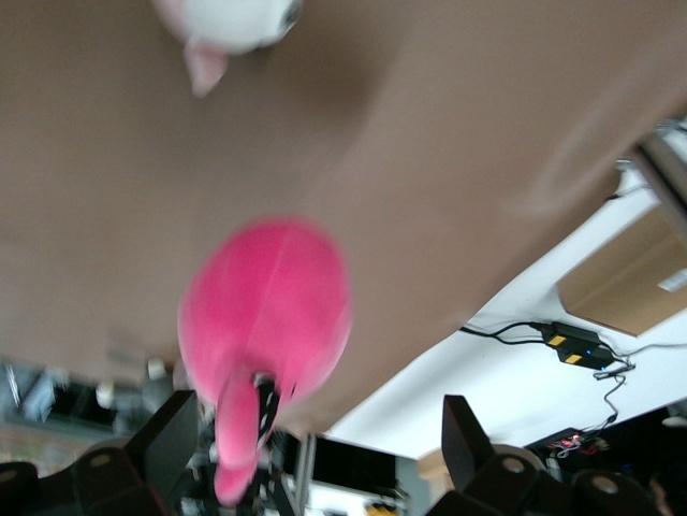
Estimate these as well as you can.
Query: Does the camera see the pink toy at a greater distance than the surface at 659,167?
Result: Nope.
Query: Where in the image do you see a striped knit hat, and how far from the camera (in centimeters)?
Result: Not in the image.
